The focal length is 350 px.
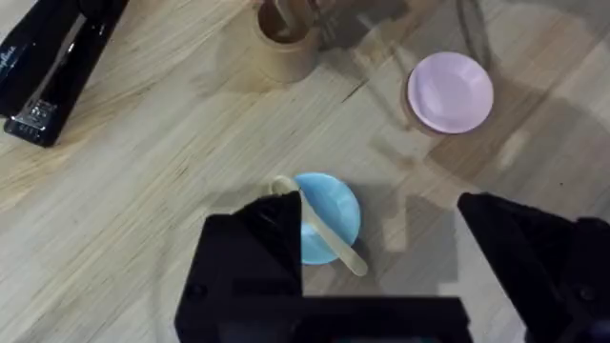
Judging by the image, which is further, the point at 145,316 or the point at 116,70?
the point at 116,70

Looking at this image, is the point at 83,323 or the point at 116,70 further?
the point at 116,70

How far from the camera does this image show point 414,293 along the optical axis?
30.1cm

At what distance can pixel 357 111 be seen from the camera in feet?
1.078

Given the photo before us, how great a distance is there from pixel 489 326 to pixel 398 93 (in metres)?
0.221

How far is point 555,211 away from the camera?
31.6cm

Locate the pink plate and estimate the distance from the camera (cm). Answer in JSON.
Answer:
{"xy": [449, 92], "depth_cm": 32.9}

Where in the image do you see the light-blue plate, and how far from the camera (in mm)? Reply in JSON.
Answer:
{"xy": [333, 206], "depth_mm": 306}

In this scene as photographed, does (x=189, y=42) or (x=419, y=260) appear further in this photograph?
(x=189, y=42)

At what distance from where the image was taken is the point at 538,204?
316mm

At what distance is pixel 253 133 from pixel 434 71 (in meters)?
0.181

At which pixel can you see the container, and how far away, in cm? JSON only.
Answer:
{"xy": [284, 50], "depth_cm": 27.5}

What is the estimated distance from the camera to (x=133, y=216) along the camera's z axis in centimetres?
30.7

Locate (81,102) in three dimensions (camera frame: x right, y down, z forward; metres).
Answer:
(-0.206, -0.068, 0.324)

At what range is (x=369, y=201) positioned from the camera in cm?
31.4

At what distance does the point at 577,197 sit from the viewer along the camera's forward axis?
31.9 cm

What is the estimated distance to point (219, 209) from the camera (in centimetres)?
31.0

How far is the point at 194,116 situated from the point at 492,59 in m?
0.293

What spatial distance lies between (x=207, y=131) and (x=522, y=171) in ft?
0.968

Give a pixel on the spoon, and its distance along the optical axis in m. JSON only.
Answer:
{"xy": [317, 226], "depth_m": 0.290}

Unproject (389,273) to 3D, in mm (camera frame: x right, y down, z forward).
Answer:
(76, 86, 303)
